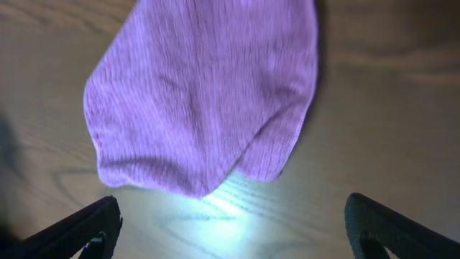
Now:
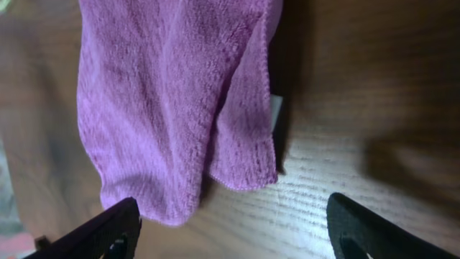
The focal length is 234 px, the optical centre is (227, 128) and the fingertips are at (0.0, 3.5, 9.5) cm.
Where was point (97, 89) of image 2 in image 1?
[132, 84]
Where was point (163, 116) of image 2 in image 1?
[203, 124]
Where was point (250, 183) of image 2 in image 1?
[266, 178]
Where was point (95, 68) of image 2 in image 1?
[133, 66]
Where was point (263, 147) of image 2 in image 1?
[282, 161]
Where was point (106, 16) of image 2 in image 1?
[172, 40]
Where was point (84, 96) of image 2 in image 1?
[103, 82]
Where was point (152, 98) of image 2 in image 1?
[196, 110]
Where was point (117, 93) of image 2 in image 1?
[165, 97]
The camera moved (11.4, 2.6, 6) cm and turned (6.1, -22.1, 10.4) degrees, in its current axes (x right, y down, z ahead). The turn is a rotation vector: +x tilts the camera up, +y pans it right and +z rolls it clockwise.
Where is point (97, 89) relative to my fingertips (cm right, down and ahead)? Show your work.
Match in image 1: (132, 84)
Lens distortion: small
With the camera's turn undone = (132, 84) rotated by (-6.1, 22.1, -10.4) degrees = (224, 120)
Disparity in x = 224 - 97 = 127 px
Pixels from centre = 224 - 227 = -3 px
Depth = (focal length * move right - pixels from centre * move ahead) / disparity = (234 * 11.4 - (-3) * 6) / 127 = (2667.6 - (-18)) / 127 = 2685.6 / 127 = 21.1 cm
Right of the camera = (x - centre x) * depth / focal length = (97 - 227) * 21.1 / 234 = -11.7 cm
Down from the camera = (y - centre y) * depth / focal length = (89 - 128) * 21.1 / 234 = -3.5 cm
Offset = (right, down, depth) - fingertips = (-11.7, -3.5, 21.1) - (0.0, 3.5, 9.5) = (-11.7, -7.0, 11.6) cm
Between the fingers? no
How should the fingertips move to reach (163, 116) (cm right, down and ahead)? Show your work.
Match in image 1: (203, 124)
Lens distortion: small
With the camera's turn undone = (203, 124) rotated by (-6.1, 22.1, -10.4) degrees = (297, 146)
Disparity in x = 297 - 163 = 134 px
Pixels from centre = 297 - 227 = 70 px
Depth = (focal length * move right - pixels from centre * move ahead) / disparity = (234 * 11.4 - 70 * 6) / 134 = (2667.6 - 420) / 134 = 2247.6 / 134 = 16.8 cm
Right of the camera = (x - centre x) * depth / focal length = (163 - 227) * 16.8 / 234 = -4.6 cm
Down from the camera = (y - centre y) * depth / focal length = (116 - 128) * 16.8 / 234 = -0.9 cm
Offset = (right, down, depth) - fingertips = (-4.6, -0.9, 16.8) - (0.0, 3.5, 9.5) = (-4.6, -4.4, 7.3) cm
Between the fingers? no
